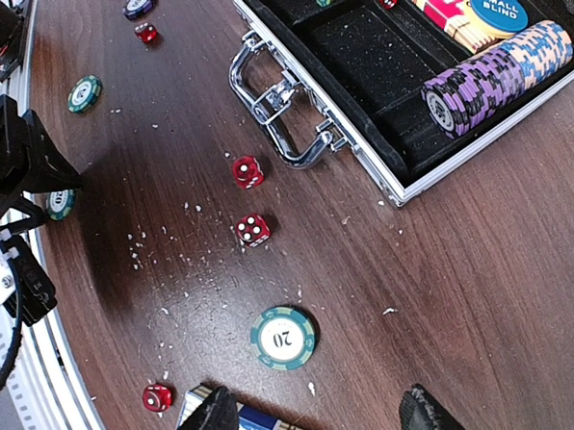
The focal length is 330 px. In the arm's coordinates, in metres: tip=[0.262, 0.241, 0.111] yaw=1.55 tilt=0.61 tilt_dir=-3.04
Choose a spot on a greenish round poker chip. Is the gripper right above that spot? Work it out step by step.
Greenish round poker chip: pixel (283, 339)
Spot straight below the gripper: (332, 349)
Offset right in the image ≈ -0.029 m
Offset up in the image ≈ 0.007 m
Image right, in the arm's axes = (cos(yaw), sin(yaw)) = (cos(1.55), sin(1.55)) = (0.021, 1.000)
Image up, in the arm's axes = (-sin(yaw), cos(yaw)) = (-1.000, 0.021)
Move = offset right × image right + offset up × image up = -0.029 × (0.021, 1.000) + 0.007 × (-1.000, 0.021) = (-0.008, -0.029) m
New position = tip + move = (0.262, 0.241) + (-0.008, -0.029) = (0.254, 0.212) m
Distance to move = √((-0.008)² + (-0.029)²) = 0.030 m
Lined up (within 0.02 m)? 0.030 ≥ 0.02, so no
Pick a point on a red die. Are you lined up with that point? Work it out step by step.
Red die: pixel (253, 231)
Spot straight below the gripper: (332, 349)
Offset right in the image ≈ -0.045 m
Offset up in the image ≈ 0.072 m
Image right, in the arm's axes = (cos(yaw), sin(yaw)) = (cos(1.55), sin(1.55)) = (0.021, 1.000)
Image up, in the arm's axes = (-sin(yaw), cos(yaw)) = (-1.000, 0.021)
Move = offset right × image right + offset up × image up = -0.045 × (0.021, 1.000) + 0.072 × (-1.000, 0.021) = (-0.073, -0.043) m
New position = tip + move = (0.262, 0.241) + (-0.073, -0.043) = (0.189, 0.198) m
Distance to move = √((-0.073)² + (-0.043)²) = 0.085 m
Lined up (within 0.02 m)? 0.085 ≥ 0.02, so no
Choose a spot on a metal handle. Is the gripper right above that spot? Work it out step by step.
Metal handle: pixel (279, 95)
Spot straight below the gripper: (332, 349)
Offset right in the image ≈ -0.029 m
Offset up in the image ≈ 0.158 m
Image right, in the arm's axes = (cos(yaw), sin(yaw)) = (cos(1.55), sin(1.55)) = (0.021, 1.000)
Image up, in the arm's axes = (-sin(yaw), cos(yaw)) = (-1.000, 0.021)
Move = offset right × image right + offset up × image up = -0.029 × (0.021, 1.000) + 0.158 × (-1.000, 0.021) = (-0.159, -0.026) m
New position = tip + move = (0.262, 0.241) + (-0.159, -0.026) = (0.103, 0.215) m
Distance to move = √((-0.159)² + (-0.026)²) = 0.161 m
Lined up (within 0.02 m)? 0.161 ≥ 0.02, so no
